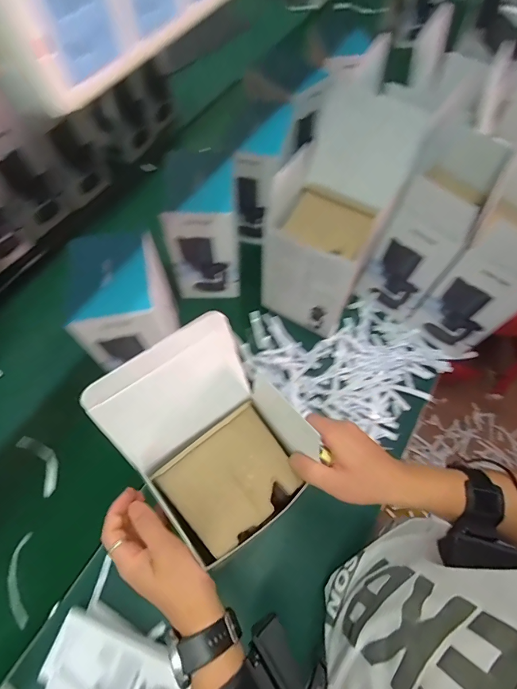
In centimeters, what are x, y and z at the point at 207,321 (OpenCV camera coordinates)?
(-4.9, -2.2, 34.7)

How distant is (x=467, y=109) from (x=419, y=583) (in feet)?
1.996

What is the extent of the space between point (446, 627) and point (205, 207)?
797mm

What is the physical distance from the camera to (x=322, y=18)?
4.360 feet

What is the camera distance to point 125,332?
0.526 meters

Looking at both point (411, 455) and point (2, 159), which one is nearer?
point (2, 159)

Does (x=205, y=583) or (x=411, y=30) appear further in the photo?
(x=411, y=30)

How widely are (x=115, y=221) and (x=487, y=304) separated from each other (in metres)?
1.028

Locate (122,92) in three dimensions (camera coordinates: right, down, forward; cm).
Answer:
(-29.8, -55.5, 80.6)

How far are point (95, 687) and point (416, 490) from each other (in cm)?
46.9

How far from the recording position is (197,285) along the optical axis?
0.749 m

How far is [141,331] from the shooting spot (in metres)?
0.531

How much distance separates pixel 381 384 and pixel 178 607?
1.639 ft

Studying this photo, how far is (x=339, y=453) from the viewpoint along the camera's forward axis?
1.260 feet

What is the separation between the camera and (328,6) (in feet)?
4.263

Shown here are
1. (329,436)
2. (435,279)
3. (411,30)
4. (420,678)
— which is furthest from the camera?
(411,30)

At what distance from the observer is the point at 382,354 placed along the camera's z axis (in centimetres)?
71.7

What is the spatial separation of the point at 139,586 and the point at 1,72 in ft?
1.234

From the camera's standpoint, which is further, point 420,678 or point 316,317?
point 316,317

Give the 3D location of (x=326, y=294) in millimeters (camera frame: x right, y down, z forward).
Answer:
(114, -83, 614)

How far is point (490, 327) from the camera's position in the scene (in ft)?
1.992

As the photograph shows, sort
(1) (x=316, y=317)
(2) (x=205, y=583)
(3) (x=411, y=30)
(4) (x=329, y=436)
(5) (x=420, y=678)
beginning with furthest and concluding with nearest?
(3) (x=411, y=30) > (1) (x=316, y=317) > (4) (x=329, y=436) > (2) (x=205, y=583) > (5) (x=420, y=678)

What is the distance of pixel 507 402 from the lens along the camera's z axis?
4.859 ft
